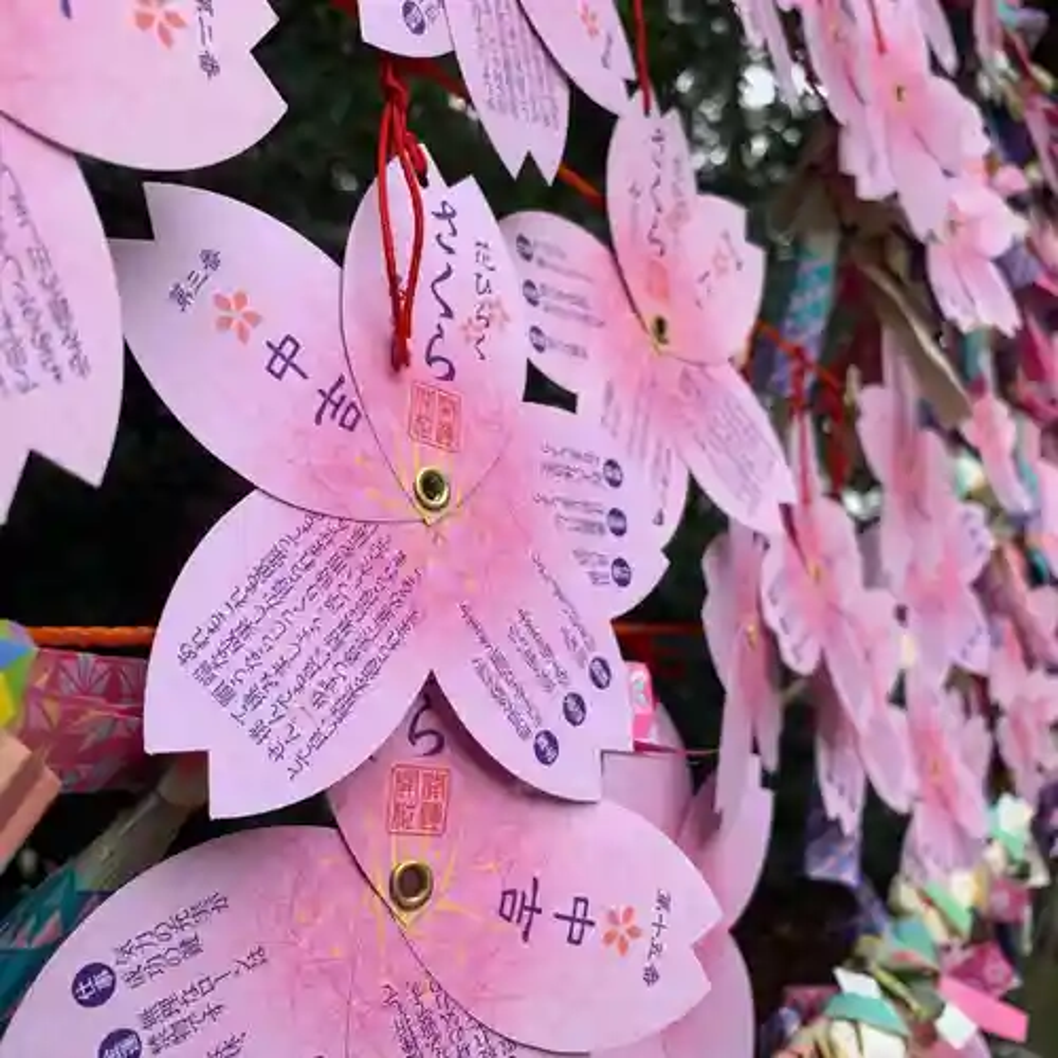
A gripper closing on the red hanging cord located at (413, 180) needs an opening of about 0.9 centimeters.
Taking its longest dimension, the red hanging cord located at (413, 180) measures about 6.4 centimeters.
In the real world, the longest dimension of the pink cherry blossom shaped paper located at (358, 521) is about 12.4 centimeters.
